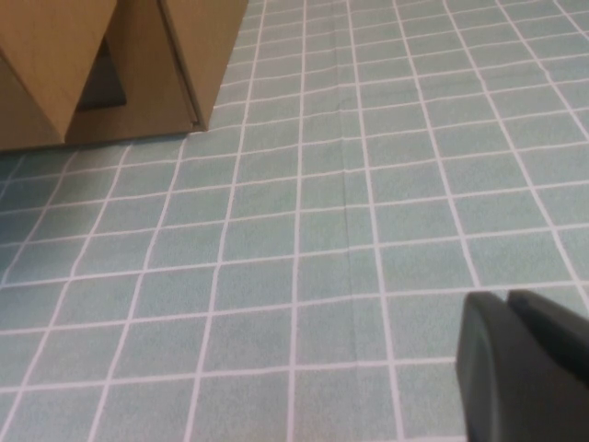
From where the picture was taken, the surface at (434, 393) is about 25 centimetres away.
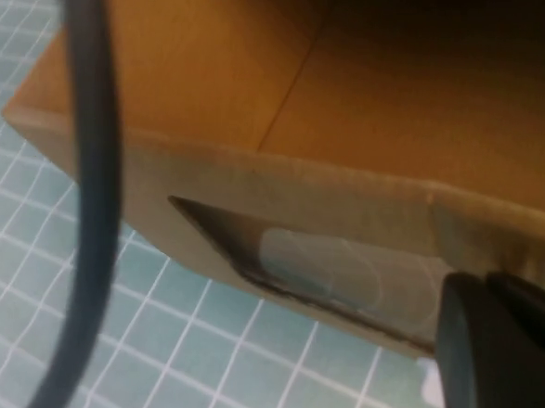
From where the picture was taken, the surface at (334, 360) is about 39 centimetres away.
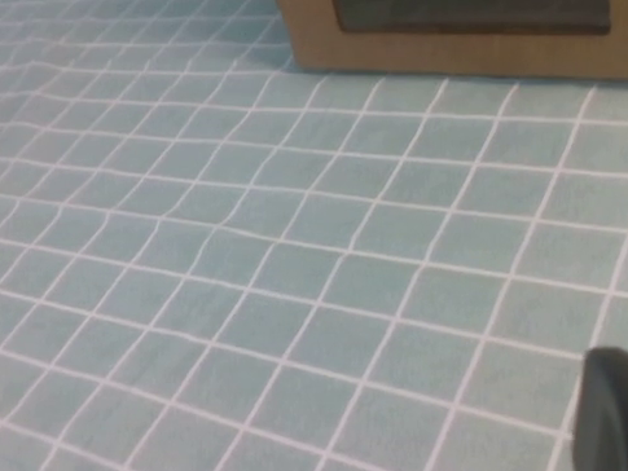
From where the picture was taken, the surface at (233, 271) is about 46 centimetres away.
